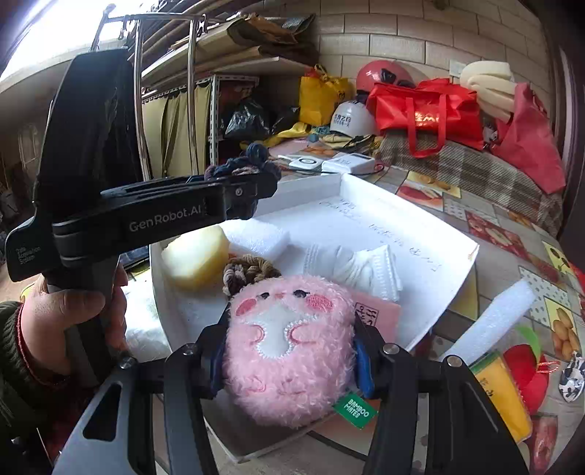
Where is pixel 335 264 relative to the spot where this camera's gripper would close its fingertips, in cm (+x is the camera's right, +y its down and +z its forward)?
(3.6, -2.2, 5.4)

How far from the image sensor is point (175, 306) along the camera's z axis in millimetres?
172

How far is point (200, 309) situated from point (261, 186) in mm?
113

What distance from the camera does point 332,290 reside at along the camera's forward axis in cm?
9.8

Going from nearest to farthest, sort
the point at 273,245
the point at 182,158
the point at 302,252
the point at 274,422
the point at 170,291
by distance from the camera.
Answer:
the point at 274,422 < the point at 170,291 < the point at 273,245 < the point at 302,252 < the point at 182,158

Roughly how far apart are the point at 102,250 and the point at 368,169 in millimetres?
504

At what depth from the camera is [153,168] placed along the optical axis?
1.379m

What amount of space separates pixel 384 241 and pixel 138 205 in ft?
0.861

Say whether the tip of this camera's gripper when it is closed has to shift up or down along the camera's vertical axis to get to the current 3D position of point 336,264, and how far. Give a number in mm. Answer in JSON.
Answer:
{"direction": "up", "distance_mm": 22}

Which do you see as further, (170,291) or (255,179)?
(170,291)

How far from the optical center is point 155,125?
1180mm

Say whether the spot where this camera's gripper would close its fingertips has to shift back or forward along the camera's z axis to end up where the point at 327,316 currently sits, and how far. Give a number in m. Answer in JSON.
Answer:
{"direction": "back", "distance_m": 0.043}

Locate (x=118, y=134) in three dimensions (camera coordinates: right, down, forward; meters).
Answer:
(-0.688, -0.453, 0.623)

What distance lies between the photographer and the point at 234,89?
91.7 cm

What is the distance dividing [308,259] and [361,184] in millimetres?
205

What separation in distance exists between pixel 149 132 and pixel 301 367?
5.873 feet

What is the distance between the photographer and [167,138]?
1.169 m

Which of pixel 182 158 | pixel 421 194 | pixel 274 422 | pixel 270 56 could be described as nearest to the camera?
pixel 274 422

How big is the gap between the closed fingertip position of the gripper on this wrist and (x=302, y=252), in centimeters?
11.8

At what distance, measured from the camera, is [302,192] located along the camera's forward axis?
0.330 m

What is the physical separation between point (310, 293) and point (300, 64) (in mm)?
985

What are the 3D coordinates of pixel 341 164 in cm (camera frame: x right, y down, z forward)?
(10.2, -16.5, 42.0)

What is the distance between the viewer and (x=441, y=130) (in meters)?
0.485

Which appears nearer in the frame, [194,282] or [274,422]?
[274,422]

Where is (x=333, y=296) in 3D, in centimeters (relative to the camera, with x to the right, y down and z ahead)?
(1.9, 2.1, 9.5)

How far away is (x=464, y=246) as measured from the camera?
0.209 meters

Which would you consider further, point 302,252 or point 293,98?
point 293,98
